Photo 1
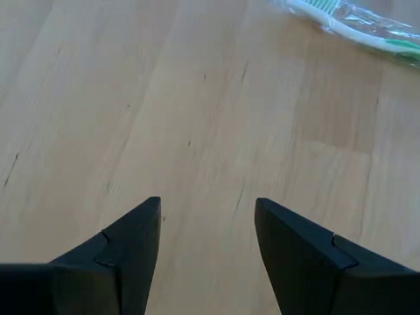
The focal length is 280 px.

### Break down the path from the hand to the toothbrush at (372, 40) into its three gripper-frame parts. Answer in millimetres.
112mm right, then 66mm up, then 99mm forward.

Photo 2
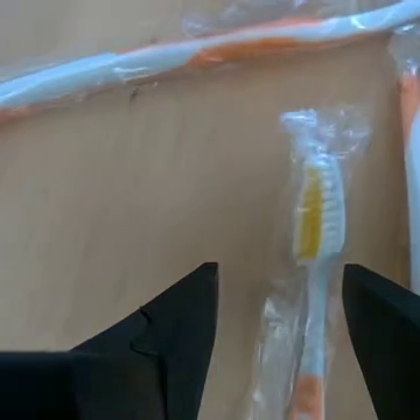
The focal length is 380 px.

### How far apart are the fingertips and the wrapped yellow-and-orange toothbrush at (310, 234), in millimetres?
About 17mm.

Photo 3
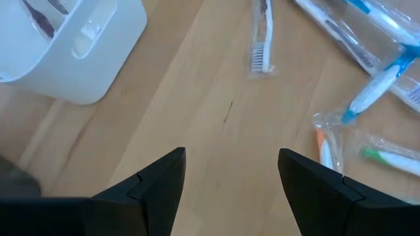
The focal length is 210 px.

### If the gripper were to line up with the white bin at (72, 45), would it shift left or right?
Left.

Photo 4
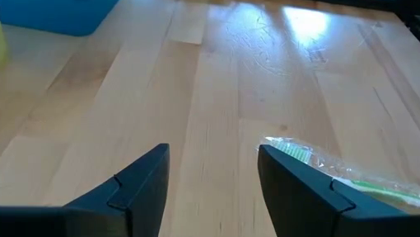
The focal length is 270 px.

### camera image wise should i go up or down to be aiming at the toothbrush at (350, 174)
Down.

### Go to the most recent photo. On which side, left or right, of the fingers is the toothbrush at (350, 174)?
Right.

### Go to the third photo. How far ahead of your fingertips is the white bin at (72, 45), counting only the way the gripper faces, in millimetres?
About 63mm.

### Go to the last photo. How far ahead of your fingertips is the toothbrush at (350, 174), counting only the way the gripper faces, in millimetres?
About 96mm.

